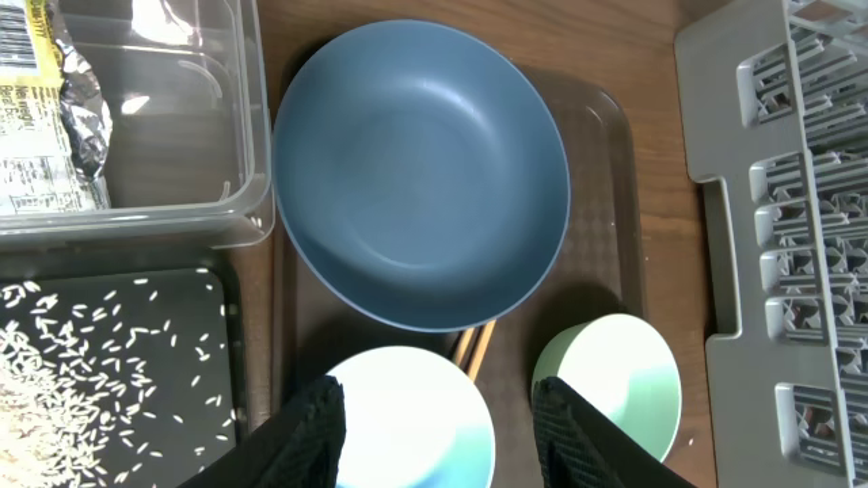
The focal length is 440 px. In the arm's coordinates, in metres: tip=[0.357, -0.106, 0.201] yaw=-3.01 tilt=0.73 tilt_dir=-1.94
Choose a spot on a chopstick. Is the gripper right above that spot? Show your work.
Chopstick: pixel (480, 346)
Going straight down, the gripper lands at: (307, 345)
Error right in the image: about 0.123 m
Error up in the image: about -0.002 m
Image right, in the arm's axes = (cos(yaw), sin(yaw)) = (cos(-3.01), sin(-3.01)) = (-0.991, -0.131)
Image up, in the arm's axes = (-sin(yaw), cos(yaw)) = (0.131, -0.991)
Move = error right * image right + error up * image up = 0.123 * (-0.991, -0.131) + (-0.002) * (0.131, -0.991) = (-0.122, -0.014) m
Target = tip + move = (0.357, -0.106) + (-0.122, -0.014) = (0.235, -0.120) m
Distance to move = sqrt((-0.122)^2 + (-0.014)^2) = 0.123 m
Lined up (within 0.02 m)? 0.123 >= 0.02, so no
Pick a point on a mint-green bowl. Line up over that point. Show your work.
Mint-green bowl: pixel (610, 358)
Going straight down, the gripper lands at: (307, 345)
Error right in the image: about 0.242 m
Error up in the image: about -0.014 m
Image right, in the arm's axes = (cos(yaw), sin(yaw)) = (cos(-3.01), sin(-3.01)) = (-0.991, -0.131)
Image up, in the arm's axes = (-sin(yaw), cos(yaw)) = (0.131, -0.991)
Move = error right * image right + error up * image up = 0.242 * (-0.991, -0.131) + (-0.014) * (0.131, -0.991) = (-0.242, -0.018) m
Target = tip + move = (0.357, -0.106) + (-0.242, -0.018) = (0.115, -0.124) m
Distance to move = sqrt((-0.242)^2 + (-0.018)^2) = 0.243 m
Already lined up (within 0.02 m)? 0.243 >= 0.02, so no
